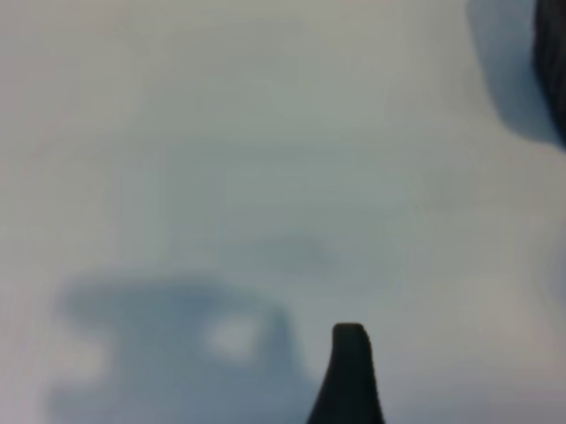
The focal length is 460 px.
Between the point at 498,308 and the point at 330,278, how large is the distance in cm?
12.4

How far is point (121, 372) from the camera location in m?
0.31

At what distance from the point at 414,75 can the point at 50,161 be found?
325 mm

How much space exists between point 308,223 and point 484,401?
0.17 metres

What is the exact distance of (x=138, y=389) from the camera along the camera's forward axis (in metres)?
0.31

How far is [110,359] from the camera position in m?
0.32

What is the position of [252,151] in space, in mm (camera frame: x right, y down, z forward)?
(-30, -41, 384)

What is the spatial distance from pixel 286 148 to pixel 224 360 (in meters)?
0.17

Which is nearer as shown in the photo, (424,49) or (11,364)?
(11,364)

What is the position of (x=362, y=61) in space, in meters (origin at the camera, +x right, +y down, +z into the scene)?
(0.069, -0.130, 0.430)

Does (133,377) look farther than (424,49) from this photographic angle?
No

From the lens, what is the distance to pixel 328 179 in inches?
14.77

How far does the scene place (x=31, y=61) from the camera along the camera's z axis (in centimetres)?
41.5

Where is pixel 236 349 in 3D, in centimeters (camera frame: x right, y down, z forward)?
(-3.6, 10.4, 32.0)

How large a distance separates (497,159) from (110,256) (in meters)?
0.32

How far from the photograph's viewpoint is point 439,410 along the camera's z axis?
0.31 m

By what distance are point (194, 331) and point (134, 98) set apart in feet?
0.69

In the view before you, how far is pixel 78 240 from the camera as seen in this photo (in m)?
0.35

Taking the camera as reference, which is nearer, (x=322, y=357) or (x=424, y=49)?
(x=322, y=357)

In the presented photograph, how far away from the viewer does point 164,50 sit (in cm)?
42.6

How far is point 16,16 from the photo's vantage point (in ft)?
1.43
